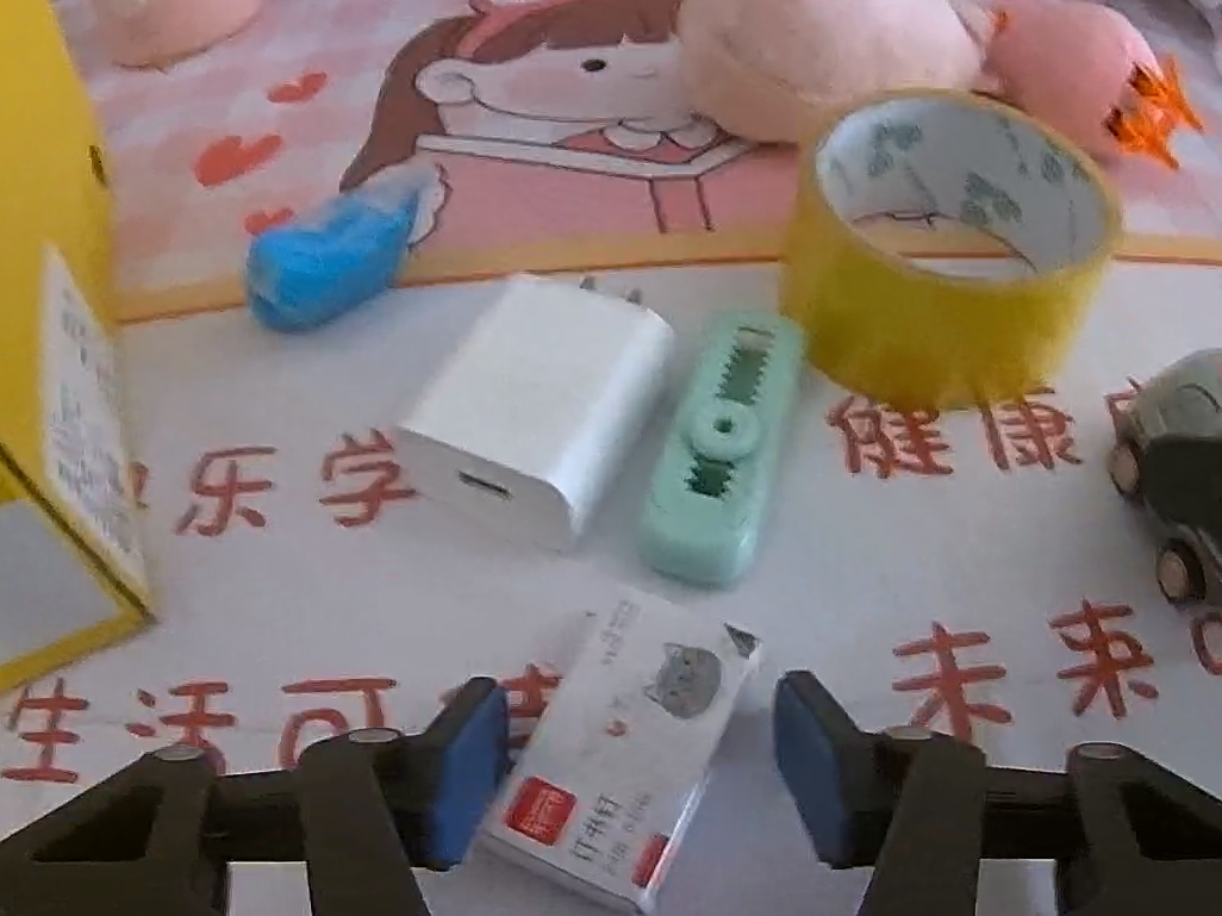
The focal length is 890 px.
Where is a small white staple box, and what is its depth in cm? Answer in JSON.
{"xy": [622, 762], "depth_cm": 14.8}
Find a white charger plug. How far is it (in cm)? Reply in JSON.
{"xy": [538, 411], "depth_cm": 17.8}
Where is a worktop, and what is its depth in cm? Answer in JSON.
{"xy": [1003, 614], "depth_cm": 17.9}
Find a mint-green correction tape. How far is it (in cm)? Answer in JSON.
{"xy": [723, 471], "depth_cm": 18.3}
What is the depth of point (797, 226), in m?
0.209
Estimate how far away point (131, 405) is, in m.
0.215
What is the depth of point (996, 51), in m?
0.272
